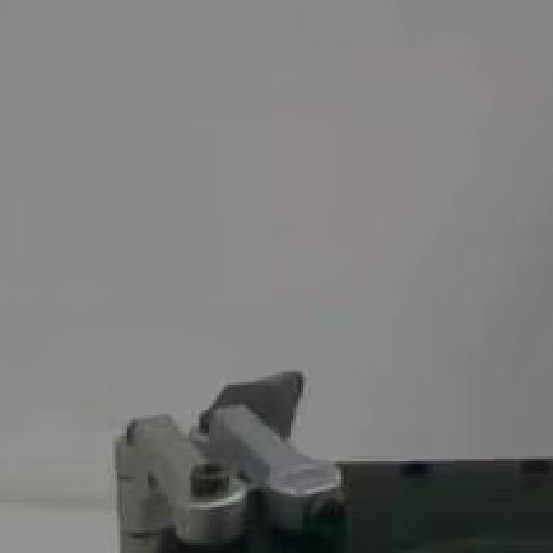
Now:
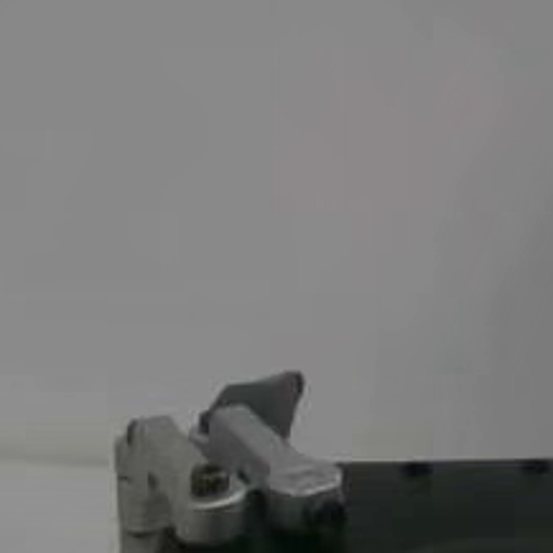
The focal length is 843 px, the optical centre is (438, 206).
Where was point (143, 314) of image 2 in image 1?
[136, 358]
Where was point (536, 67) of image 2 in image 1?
[514, 109]
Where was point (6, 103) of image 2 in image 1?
[1, 156]
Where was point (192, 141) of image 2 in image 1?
[181, 189]
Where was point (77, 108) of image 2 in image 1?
[70, 160]
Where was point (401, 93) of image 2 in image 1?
[383, 137]
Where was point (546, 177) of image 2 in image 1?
[526, 215]
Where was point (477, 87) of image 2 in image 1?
[457, 130]
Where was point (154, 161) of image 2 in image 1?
[144, 209]
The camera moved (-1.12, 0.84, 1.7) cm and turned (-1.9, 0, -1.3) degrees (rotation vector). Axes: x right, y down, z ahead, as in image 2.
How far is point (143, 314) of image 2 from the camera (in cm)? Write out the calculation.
In image 1: (136, 358)
Lens distortion: small
Corrected for the turn = (136, 358) rotated by (1.9, 0, 1.3) degrees = (135, 322)
Disparity in x = 135 - 143 = -8 px, too small to triangulate
Estimated depth: about 52.8 cm
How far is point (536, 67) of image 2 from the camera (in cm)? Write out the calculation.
In image 1: (514, 109)
Lens distortion: small
Corrected for the turn = (514, 109) rotated by (1.9, 0, 1.3) degrees = (517, 82)
Disparity in x = 517 - 536 = -19 px
Pixels from centre = 517 - 438 = 79 px
Depth = (focal length * move right - pixels from centre * move ahead) / disparity = (843 * (-1.12) - 79 * 1.7) / (-19) = (-944.16 - 134.3) / (-19) = -1078.46 / (-19) = 56.8 cm
